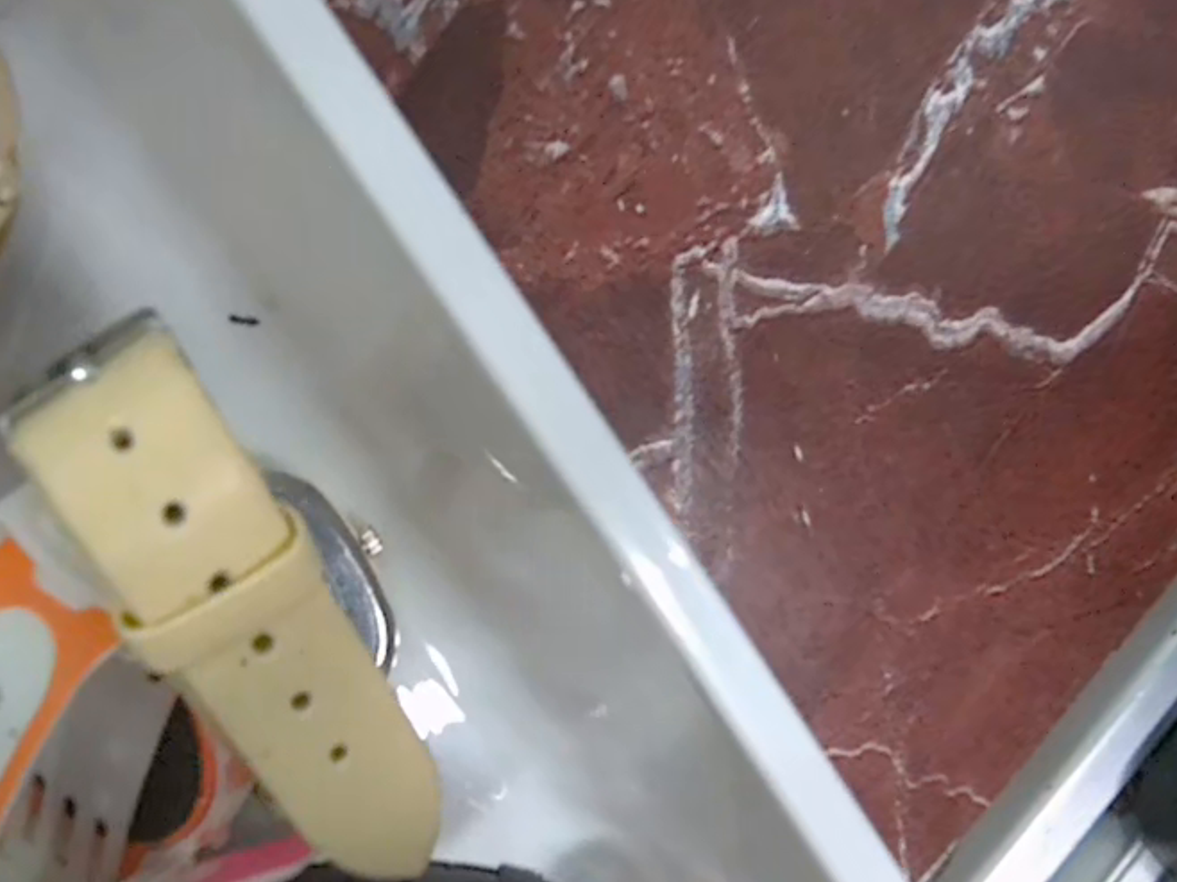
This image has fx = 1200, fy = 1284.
### Is it false that the cream-strapped watch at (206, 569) sits left of the photo's centre?
no

### Is it false that the cream-strapped watch sits left of the photo's centre?
no

